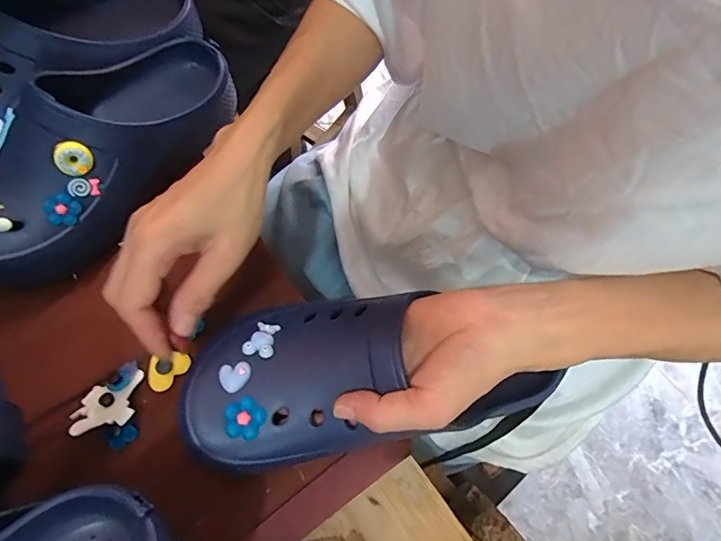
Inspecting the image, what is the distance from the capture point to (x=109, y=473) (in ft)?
1.091

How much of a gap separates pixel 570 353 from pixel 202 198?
0.228m

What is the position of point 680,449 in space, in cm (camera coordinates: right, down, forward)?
(64.5, 36.2, 101.8)

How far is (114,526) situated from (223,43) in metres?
0.525

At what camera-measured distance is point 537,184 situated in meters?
0.306

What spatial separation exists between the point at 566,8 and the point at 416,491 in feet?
0.972

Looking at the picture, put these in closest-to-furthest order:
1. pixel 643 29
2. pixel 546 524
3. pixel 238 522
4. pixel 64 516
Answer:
pixel 643 29
pixel 64 516
pixel 238 522
pixel 546 524

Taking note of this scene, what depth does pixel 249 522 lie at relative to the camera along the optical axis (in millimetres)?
326

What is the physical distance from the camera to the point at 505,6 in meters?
0.230

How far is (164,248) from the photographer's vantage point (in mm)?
264

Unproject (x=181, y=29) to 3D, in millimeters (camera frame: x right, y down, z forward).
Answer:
(-164, -221, 435)

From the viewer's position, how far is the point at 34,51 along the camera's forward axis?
14.63 inches

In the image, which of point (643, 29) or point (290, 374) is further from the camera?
point (290, 374)

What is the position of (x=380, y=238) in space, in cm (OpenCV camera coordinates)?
(1.8, -3.0, 45.7)

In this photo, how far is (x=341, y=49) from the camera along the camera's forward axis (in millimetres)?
366

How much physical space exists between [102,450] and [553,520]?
904 millimetres

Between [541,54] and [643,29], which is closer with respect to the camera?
[643,29]

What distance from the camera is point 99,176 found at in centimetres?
35.0

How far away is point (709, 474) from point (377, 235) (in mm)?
969

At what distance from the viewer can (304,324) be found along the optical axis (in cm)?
31.8

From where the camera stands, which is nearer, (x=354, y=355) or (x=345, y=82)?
(x=354, y=355)

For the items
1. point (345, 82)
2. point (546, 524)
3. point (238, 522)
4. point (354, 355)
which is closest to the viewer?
point (354, 355)

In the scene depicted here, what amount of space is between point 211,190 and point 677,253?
246 millimetres
